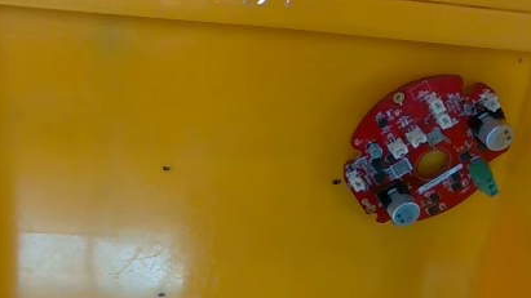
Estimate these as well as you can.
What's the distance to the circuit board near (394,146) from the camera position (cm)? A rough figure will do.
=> That's 26 cm.
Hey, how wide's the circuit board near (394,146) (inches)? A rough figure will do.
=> About 3 in, judging by the image.
